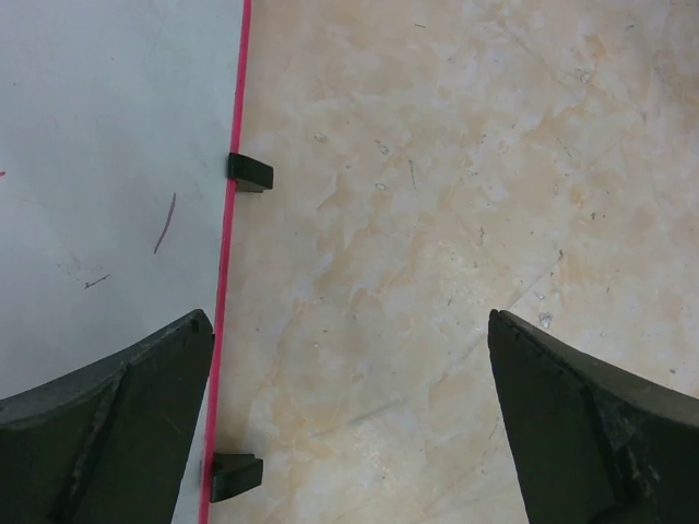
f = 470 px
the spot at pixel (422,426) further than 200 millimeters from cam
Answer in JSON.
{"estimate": true}
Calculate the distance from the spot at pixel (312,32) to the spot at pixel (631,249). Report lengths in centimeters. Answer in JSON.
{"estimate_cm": 24.9}
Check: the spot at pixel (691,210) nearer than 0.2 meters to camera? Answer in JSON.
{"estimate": false}
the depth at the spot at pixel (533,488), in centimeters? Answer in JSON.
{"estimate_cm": 10.5}
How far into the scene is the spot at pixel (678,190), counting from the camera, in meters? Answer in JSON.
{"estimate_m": 0.317}
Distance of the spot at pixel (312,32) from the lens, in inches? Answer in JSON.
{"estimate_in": 11.8}
